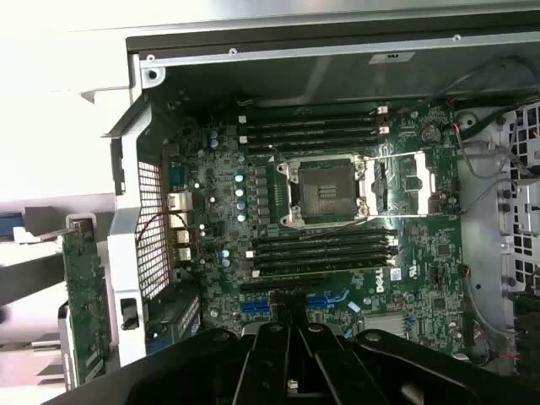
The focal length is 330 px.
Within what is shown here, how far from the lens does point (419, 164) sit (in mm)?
307

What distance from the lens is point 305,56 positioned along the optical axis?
8.14 inches

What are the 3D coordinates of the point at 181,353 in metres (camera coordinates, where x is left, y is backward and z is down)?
(0.024, -0.092, 0.041)

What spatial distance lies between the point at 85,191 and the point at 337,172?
11.00 inches

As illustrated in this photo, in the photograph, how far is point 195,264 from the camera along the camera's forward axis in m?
0.353

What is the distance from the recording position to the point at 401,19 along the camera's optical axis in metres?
0.198

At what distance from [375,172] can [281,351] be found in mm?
284

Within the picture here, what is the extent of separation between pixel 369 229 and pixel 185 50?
250 mm

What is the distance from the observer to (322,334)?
10.7 centimetres

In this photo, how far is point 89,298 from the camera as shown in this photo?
31.9 cm

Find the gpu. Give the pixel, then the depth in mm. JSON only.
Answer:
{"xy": [84, 313], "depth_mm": 310}

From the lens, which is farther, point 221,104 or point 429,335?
point 429,335

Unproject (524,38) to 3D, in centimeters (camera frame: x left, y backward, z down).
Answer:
(-16.2, -20.8, -10.7)

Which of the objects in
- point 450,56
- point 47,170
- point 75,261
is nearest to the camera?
point 450,56

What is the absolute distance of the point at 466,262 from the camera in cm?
37.3

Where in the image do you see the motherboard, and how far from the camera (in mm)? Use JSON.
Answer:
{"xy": [229, 211], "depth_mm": 353}

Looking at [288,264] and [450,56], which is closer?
[450,56]

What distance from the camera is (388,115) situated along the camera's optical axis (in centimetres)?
33.7

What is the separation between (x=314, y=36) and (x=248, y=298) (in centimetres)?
25.9
